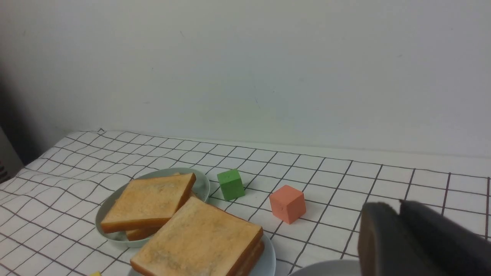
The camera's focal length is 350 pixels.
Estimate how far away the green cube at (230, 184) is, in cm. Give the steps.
True span ≈ 4.6 cm
Edge pixels: (227, 171), (235, 198)
Apparent span = √((235 − 227)² + (198 − 171)²) = 28 px
Depth = focal length × true span / apparent span = 350 × 4.6 / 28 = 57.5 cm
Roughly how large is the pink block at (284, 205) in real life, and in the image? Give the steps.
True span ≈ 5.5 cm
Edge pixels: (273, 214), (302, 192)
Apparent span = √((302 − 273)² + (214 − 192)²) = 36 px
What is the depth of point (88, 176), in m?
0.724
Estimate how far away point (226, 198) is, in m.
0.559
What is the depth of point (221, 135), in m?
0.749
